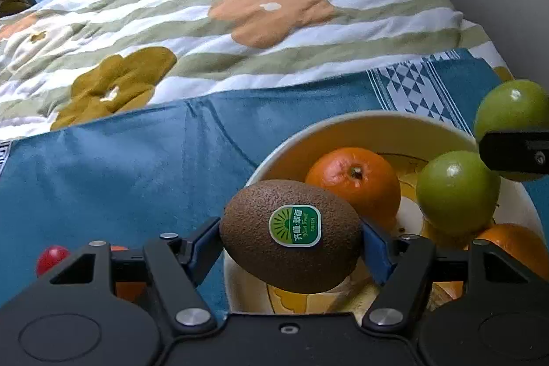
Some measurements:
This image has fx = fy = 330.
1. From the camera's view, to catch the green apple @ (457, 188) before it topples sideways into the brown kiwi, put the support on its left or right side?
left
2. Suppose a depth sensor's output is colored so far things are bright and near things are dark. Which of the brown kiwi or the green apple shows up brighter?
the green apple
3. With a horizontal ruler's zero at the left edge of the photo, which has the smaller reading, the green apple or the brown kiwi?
the brown kiwi
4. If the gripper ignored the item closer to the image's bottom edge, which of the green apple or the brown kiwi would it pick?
the green apple
